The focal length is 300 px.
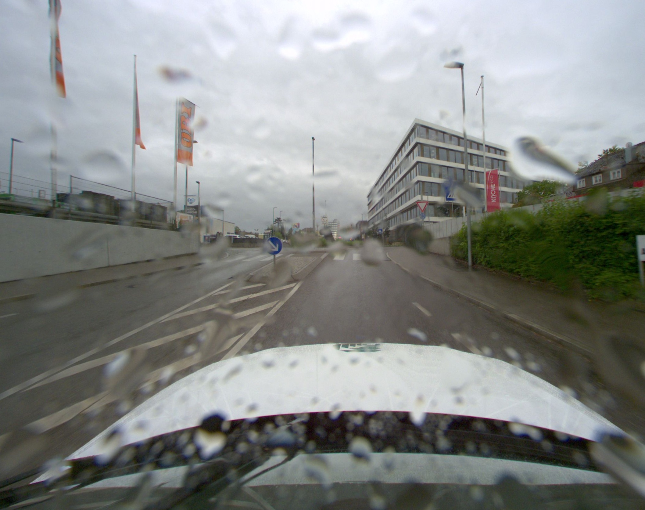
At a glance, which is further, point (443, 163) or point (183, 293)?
point (443, 163)

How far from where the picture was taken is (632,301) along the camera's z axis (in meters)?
4.75

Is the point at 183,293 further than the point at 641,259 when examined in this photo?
Yes

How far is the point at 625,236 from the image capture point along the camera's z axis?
16.6 feet

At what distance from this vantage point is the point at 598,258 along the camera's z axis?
17.5ft

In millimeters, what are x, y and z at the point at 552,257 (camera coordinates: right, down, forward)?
(5522, 74, 6568)

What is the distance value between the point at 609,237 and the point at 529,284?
7.41ft

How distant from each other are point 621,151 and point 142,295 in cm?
4461

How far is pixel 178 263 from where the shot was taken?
14376 millimetres

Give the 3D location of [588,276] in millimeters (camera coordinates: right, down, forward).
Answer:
(5383, 432, 5507)

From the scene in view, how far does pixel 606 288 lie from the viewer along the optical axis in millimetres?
5240

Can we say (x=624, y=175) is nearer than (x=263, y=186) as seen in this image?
No

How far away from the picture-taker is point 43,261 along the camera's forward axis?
10528 millimetres

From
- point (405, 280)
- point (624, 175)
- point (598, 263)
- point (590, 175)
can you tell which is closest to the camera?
point (598, 263)

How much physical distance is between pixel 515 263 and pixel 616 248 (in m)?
3.13

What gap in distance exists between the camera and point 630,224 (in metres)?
4.86

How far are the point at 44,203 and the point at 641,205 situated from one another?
17.2m

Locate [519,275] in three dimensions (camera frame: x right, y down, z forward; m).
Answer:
(5.61, 0.57, 7.92)

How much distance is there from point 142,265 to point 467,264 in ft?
45.2

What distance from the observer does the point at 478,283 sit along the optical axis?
300 inches

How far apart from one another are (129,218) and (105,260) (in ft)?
10.5

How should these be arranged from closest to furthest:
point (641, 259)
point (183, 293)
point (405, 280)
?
point (641, 259) < point (183, 293) < point (405, 280)

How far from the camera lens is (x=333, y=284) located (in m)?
8.70
